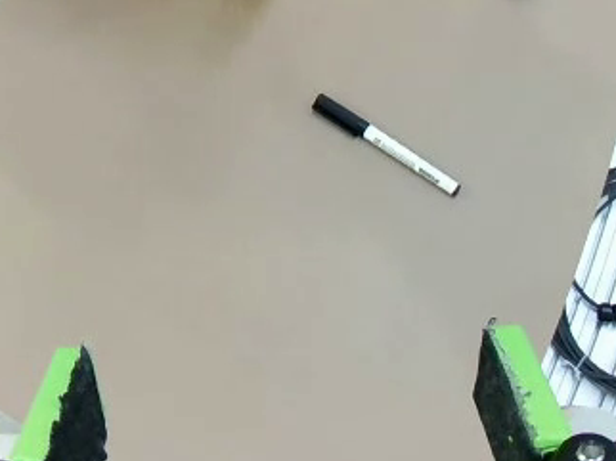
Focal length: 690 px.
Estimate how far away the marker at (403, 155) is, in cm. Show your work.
Actual size ≈ 13.5 cm
Edges: (316, 101), (459, 190)
Apparent size = √((459 − 316)² + (190 − 101)²) = 168 px
Depth = focal length × actual size / apparent size = 690 × 13.5 / 168 = 55.4 cm
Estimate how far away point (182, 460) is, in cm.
47.5
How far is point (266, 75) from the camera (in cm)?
58.9
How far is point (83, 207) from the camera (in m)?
0.568
